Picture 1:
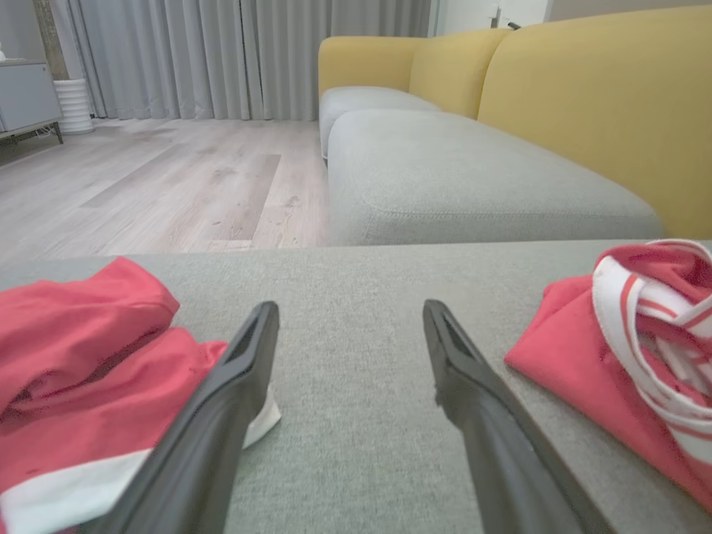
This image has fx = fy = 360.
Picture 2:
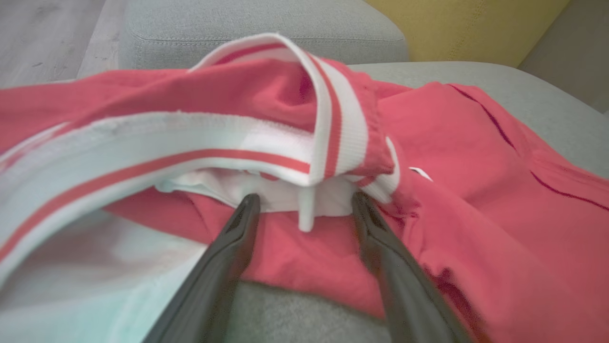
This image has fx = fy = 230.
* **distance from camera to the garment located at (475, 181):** 0.4 ft
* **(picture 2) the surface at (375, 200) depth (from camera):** 0.3 ft
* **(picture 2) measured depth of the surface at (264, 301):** 0.3 ft
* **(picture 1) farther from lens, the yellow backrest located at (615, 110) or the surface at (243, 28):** the surface at (243, 28)
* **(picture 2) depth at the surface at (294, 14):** 1.3 ft
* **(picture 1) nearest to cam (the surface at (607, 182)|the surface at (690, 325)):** the surface at (690, 325)
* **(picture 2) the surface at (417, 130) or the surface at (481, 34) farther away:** the surface at (481, 34)
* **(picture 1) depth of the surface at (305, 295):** 0.9 ft
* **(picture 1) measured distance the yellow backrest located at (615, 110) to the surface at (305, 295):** 2.9 ft
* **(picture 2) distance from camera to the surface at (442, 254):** 0.3 ft
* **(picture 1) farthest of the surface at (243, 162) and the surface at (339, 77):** the surface at (339, 77)
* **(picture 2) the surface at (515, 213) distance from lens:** 0.4 ft
